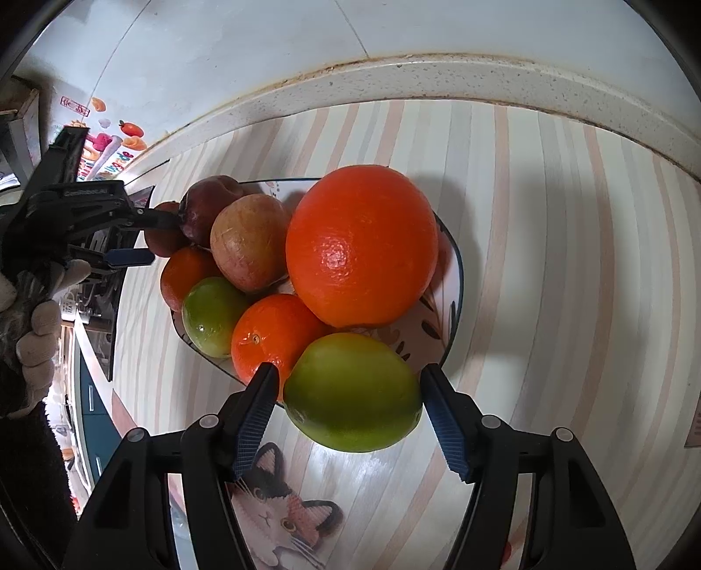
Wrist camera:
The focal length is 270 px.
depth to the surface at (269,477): 19.0cm
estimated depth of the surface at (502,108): 16.1cm
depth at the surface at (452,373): 15.2cm
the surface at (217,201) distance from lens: 18.5cm
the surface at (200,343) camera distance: 17.2cm
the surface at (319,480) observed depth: 17.2cm
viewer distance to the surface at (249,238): 15.6cm
